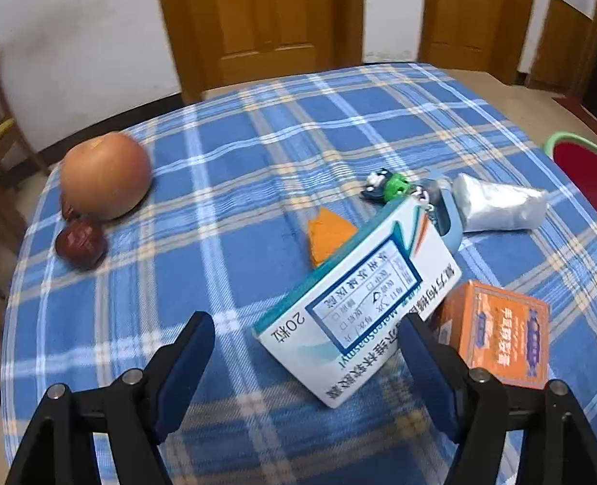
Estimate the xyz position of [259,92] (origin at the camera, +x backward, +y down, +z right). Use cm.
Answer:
(-30.7, -17.1, -4.6)

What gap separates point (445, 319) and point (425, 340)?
36 millimetres

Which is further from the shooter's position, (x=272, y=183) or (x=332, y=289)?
(x=272, y=183)

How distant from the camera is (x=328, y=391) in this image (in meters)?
0.111

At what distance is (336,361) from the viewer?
0.112 meters

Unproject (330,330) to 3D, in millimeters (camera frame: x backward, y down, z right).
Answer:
(-112, 35, 12)

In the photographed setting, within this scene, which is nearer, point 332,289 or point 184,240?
point 332,289

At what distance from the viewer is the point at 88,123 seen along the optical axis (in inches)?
49.26

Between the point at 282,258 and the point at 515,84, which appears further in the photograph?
the point at 515,84

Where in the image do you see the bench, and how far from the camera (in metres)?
(265, 473), 0.107 metres

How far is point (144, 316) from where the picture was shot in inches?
6.26

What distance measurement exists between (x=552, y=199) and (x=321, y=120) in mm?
228

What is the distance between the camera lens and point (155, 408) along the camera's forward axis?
6.4 centimetres

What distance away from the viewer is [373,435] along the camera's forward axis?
115 millimetres

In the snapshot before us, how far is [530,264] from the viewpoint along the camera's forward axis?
15.7 cm

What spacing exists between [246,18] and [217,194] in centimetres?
158.7

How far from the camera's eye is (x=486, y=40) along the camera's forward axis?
149.0 cm

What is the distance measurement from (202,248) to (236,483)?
0.461 feet
